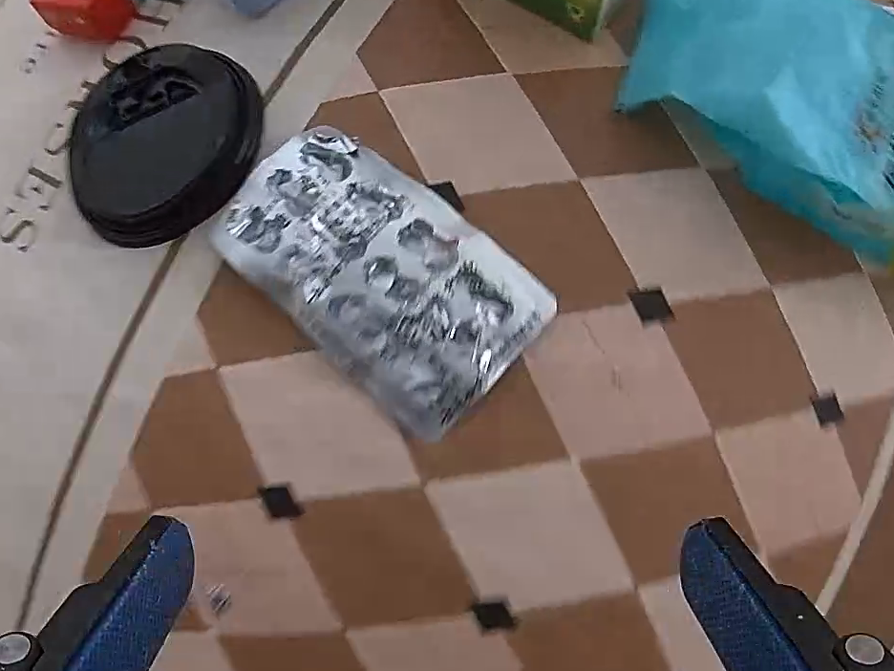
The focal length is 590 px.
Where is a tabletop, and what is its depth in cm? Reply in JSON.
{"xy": [630, 469], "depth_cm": 19.3}
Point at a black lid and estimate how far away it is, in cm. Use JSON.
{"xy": [167, 144], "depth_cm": 20.1}
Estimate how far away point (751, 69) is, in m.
0.157
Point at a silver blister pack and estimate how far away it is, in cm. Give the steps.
Position in the image: (386, 288)
Endpoints: (313, 344), (445, 199)
Apparent span = sqrt((445 - 313)**2 + (344 - 199)**2) = 196 px
Physical span ~ 6.8 cm
Depth = focal length * physical span / apparent span = 590 * 6.8 / 196 = 20.5 cm
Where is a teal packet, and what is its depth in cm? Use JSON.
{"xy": [849, 116], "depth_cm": 15.3}
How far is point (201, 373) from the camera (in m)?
0.205
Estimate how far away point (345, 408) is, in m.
0.200
